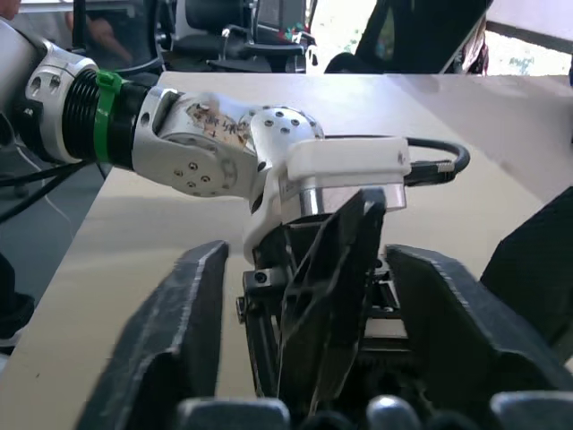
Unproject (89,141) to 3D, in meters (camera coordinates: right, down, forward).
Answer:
(-0.115, -0.040, 0.202)

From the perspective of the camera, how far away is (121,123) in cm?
19.8

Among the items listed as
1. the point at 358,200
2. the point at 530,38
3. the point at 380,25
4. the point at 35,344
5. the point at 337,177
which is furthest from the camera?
the point at 380,25

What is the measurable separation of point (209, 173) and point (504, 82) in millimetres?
670

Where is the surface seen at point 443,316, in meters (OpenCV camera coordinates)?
(0.031, 0.021, 0.070)

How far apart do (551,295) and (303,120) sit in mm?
170

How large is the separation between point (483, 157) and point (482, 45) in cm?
99.6

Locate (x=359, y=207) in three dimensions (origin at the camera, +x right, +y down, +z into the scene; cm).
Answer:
(1.4, -0.1, 7.0)

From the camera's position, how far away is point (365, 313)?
0.077 metres

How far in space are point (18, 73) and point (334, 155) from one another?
18.9 cm

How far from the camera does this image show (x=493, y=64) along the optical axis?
1.187 m

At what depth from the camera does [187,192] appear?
0.223 m

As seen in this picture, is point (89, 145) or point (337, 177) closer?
point (337, 177)

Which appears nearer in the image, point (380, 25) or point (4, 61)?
point (4, 61)

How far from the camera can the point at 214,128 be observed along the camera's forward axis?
0.674ft

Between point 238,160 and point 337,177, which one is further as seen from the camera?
point 238,160

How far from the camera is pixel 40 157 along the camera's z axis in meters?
0.212

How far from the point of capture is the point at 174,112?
0.209m

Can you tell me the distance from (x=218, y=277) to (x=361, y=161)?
0.059 m

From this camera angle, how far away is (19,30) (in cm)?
19.6

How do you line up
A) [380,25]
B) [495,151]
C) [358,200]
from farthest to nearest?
[380,25]
[495,151]
[358,200]

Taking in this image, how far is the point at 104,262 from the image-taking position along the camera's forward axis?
238 millimetres

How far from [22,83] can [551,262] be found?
0.814 feet
